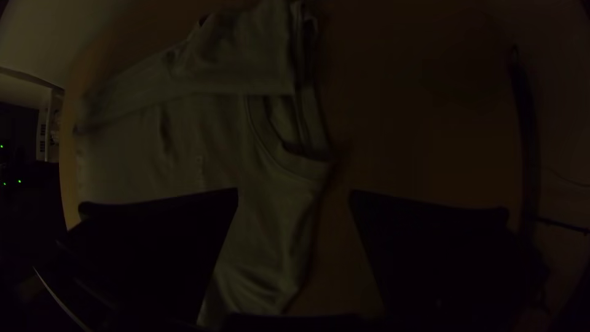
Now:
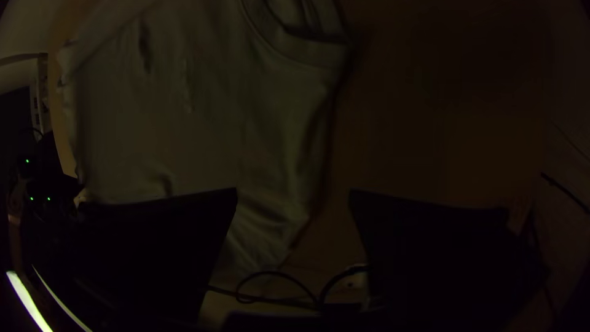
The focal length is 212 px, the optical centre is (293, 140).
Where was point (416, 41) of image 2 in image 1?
[388, 151]
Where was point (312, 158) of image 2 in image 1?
[301, 244]
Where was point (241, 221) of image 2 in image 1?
[239, 288]
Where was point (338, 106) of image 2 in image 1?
[323, 206]
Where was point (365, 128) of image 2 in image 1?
[343, 222]
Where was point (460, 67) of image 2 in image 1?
[426, 165]
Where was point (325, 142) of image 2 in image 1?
[311, 233]
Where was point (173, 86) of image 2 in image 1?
[190, 175]
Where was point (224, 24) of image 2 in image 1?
[235, 133]
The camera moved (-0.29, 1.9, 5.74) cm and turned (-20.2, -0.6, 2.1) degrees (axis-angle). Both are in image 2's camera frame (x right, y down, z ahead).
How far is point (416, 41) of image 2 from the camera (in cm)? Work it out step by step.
In image 1: (388, 151)
Lens distortion: too large to triangulate
Depth ≈ 14.5 cm
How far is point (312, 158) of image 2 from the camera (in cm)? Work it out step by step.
In image 1: (301, 244)
Lens distortion: too large to triangulate
Depth ≈ 18.8 cm
